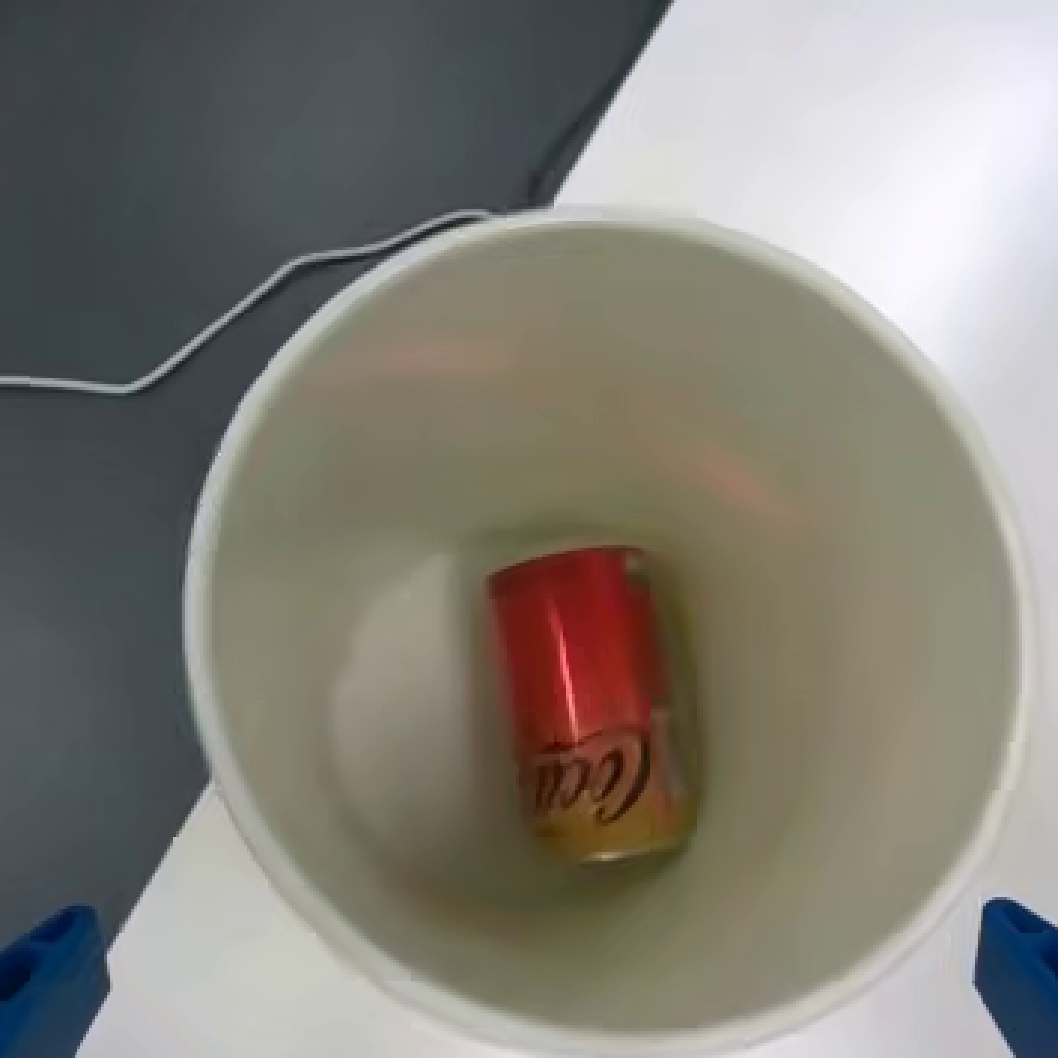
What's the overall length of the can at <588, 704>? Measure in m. 0.115 metres.
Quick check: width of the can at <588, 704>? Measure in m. 0.059 metres.
